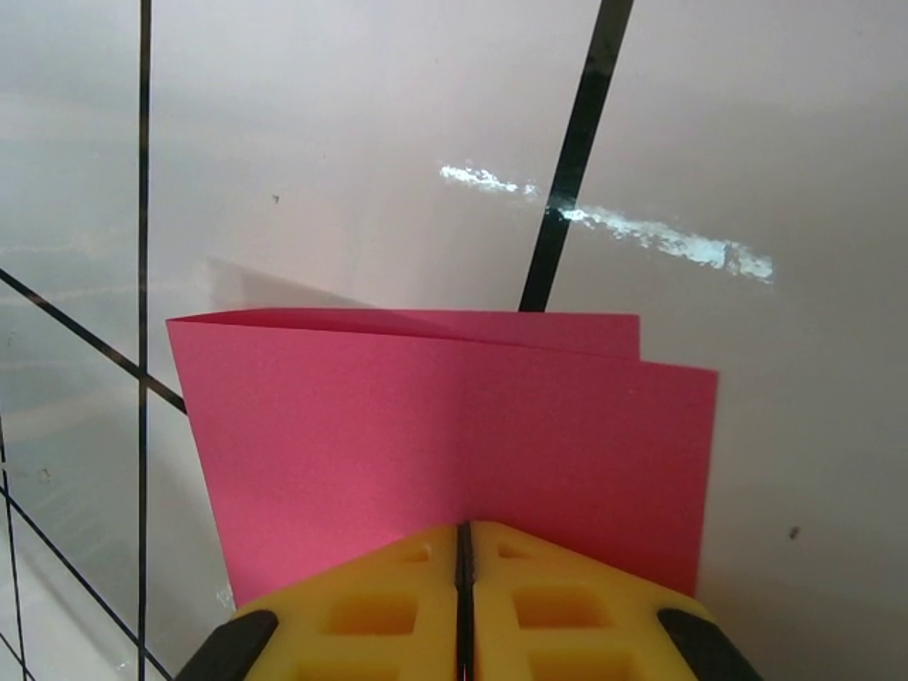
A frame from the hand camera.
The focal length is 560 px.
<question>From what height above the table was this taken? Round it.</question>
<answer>3 inches.</answer>
